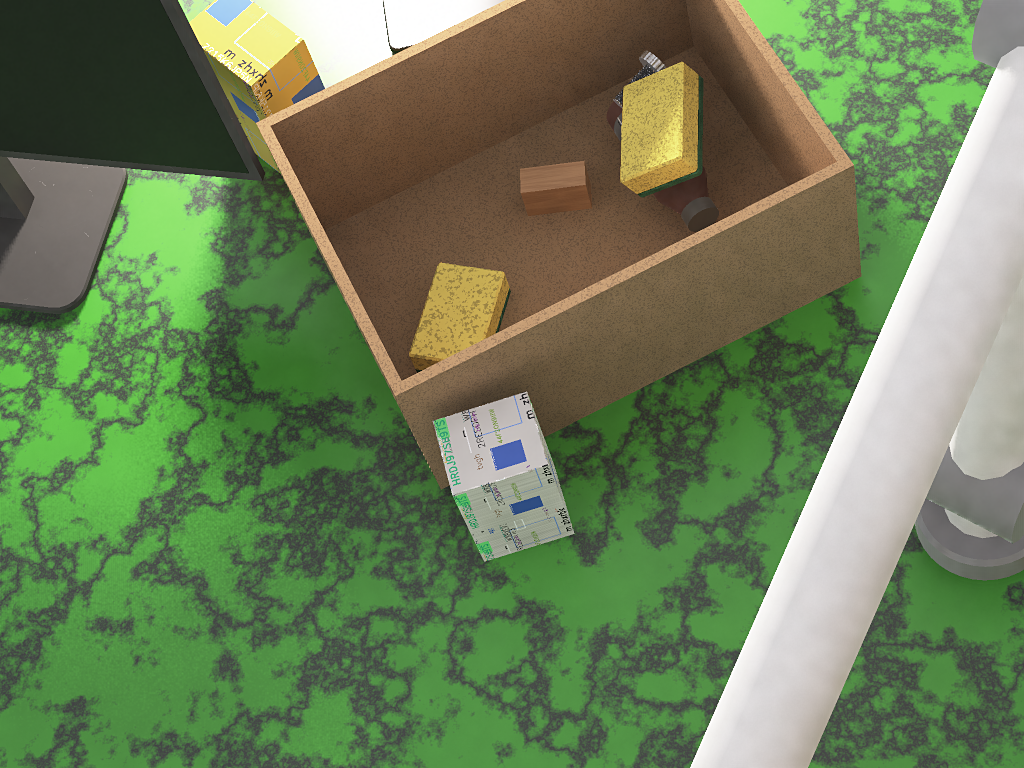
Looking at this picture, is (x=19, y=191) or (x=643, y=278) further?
(x=19, y=191)

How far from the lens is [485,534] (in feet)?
5.520

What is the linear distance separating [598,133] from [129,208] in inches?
17.45

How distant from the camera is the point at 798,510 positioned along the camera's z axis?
1696 mm

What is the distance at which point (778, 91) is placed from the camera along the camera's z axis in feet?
5.618

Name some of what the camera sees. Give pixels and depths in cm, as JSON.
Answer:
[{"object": "block", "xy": [555, 188], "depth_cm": 183.6}, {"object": "box", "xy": [503, 476], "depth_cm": 161.1}]

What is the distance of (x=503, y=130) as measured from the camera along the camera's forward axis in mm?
1904

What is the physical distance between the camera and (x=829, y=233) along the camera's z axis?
1707 millimetres

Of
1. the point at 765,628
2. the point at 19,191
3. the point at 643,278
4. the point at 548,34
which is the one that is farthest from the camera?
the point at 19,191

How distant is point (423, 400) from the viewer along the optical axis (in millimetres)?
1639

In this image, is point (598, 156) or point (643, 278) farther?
point (598, 156)

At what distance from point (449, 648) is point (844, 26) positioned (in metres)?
0.679

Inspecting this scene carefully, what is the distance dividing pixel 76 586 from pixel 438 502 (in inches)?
12.48

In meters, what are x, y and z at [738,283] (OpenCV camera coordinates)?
(0.184, -0.082, 1.707)

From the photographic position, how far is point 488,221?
1.878 m

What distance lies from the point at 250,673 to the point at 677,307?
1.501 feet

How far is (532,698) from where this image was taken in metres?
1.662

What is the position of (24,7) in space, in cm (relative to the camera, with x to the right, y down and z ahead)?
(-37.6, -29.0, 162.0)
